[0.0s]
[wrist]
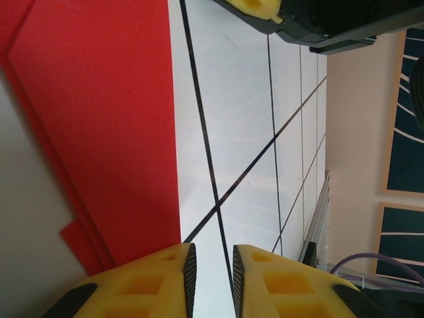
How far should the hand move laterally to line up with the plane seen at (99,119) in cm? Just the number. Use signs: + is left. 3.3
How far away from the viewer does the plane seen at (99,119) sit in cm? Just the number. 7.4
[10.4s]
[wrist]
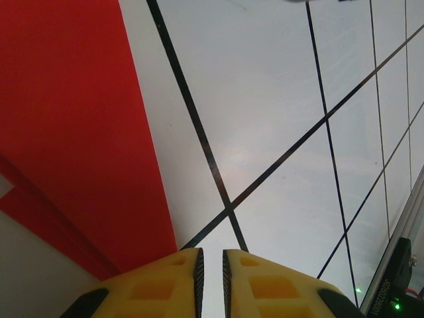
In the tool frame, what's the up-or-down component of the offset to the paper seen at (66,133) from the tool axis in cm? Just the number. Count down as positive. -4.8
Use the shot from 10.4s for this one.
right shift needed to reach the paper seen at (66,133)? no
